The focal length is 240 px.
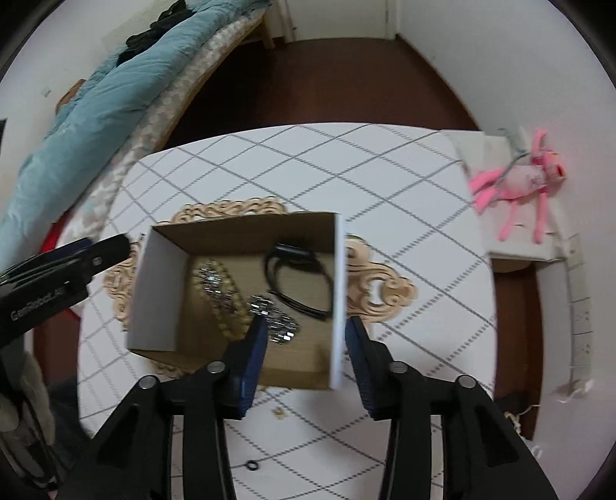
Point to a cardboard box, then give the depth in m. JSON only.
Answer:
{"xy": [161, 292], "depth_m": 0.200}

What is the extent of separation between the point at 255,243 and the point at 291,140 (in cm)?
16.4

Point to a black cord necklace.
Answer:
[299,276]

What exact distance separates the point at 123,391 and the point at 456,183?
0.494 metres

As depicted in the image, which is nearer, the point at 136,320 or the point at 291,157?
the point at 136,320

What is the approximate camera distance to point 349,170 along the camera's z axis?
25.6 centimetres

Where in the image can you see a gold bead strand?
(227, 303)

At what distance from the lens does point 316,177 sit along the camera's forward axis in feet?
0.850

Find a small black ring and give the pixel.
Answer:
(252, 465)

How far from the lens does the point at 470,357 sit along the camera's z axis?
0.565 feet

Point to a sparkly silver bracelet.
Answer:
[275, 317]

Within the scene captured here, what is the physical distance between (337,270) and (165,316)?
6.99 inches

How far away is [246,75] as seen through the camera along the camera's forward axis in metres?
1.170

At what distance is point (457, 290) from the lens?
0.642 ft

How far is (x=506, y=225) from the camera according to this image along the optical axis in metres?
0.441

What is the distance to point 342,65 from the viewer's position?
1.078 meters

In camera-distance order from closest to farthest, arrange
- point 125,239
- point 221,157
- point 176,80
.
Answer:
point 125,239
point 221,157
point 176,80

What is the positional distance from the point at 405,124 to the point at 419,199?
2.865ft

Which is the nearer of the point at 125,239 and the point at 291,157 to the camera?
the point at 125,239

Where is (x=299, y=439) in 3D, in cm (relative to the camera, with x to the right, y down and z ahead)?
(-0.6, 16.2, 17.2)

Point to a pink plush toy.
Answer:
(520, 185)

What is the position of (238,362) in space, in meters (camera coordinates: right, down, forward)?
(-0.026, 0.038, 0.082)

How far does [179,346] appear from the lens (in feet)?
0.702
